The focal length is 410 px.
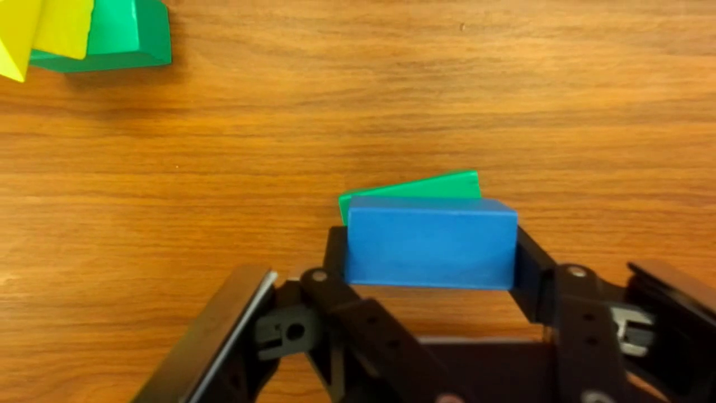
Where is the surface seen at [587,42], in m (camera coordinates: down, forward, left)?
(-0.074, 0.190, -0.106)

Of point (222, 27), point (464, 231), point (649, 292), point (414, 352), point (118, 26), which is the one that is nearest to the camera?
point (414, 352)

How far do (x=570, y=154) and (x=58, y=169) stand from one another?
10.28 inches

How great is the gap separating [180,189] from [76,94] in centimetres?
7.2

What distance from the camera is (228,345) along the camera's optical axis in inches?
3.56

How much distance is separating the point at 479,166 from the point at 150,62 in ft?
0.55

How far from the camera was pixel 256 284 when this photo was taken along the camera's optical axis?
11.3 cm

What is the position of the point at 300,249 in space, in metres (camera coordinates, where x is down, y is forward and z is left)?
(0.024, 0.212, 0.030)

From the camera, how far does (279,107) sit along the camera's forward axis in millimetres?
205

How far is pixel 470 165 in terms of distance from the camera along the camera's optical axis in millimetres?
200

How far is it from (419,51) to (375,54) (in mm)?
21

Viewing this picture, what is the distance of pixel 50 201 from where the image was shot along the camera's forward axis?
0.723ft

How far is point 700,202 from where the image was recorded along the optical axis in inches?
7.58

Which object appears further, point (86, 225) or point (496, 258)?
point (86, 225)

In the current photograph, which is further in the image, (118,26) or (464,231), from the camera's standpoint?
(118,26)

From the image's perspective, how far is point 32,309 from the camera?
0.23m

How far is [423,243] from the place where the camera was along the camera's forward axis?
151 mm

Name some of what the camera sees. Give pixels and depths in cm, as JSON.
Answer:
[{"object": "toy block", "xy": [430, 243], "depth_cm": 15.1}]
